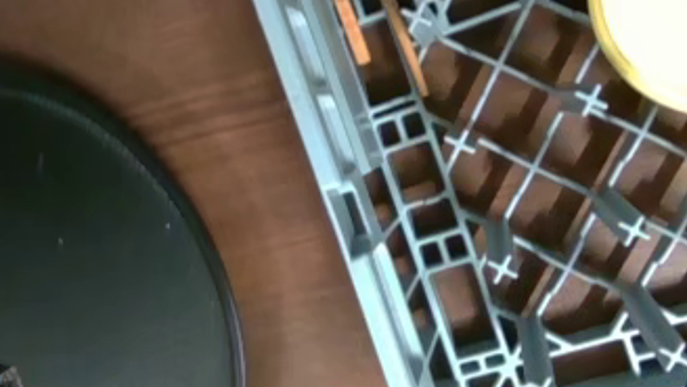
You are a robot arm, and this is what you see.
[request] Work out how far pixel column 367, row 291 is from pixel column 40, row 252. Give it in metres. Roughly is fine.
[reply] 0.25 m
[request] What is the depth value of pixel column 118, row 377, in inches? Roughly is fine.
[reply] 17 in
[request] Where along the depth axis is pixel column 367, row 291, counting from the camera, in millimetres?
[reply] 281 mm
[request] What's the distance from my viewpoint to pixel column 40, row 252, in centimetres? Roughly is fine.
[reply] 43 cm
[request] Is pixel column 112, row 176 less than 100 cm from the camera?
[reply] yes
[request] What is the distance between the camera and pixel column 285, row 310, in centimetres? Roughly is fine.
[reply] 40 cm
